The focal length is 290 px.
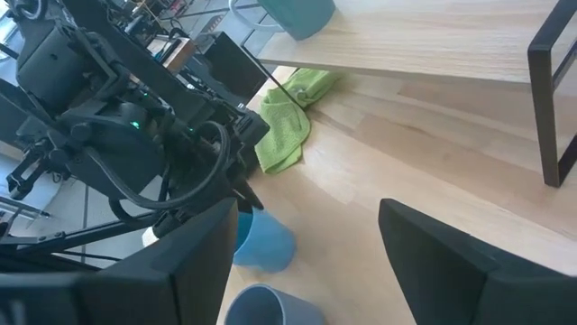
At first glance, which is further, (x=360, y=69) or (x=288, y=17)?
(x=288, y=17)

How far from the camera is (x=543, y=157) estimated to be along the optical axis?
0.804ft

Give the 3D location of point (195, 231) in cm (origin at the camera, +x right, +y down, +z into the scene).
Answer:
(-2.4, 1.8, 7.6)

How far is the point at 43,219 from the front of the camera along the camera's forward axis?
11.939ft

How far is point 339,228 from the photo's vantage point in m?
0.396

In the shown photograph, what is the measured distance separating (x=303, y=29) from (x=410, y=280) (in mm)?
390

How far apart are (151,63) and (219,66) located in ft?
6.068

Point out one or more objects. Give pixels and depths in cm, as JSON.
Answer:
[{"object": "lime-green cloth", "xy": [288, 122], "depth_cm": 54.3}]

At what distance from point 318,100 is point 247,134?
0.914 ft

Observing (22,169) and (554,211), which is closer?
(554,211)

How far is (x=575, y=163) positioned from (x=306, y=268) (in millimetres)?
308

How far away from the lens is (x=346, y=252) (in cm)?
37.1

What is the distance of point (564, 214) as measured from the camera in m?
0.259

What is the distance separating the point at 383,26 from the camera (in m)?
0.321

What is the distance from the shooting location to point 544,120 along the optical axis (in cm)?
20.8

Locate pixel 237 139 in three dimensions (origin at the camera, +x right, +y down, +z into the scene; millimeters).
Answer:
(-58, -25, 337)

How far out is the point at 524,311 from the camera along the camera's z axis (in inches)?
1.99
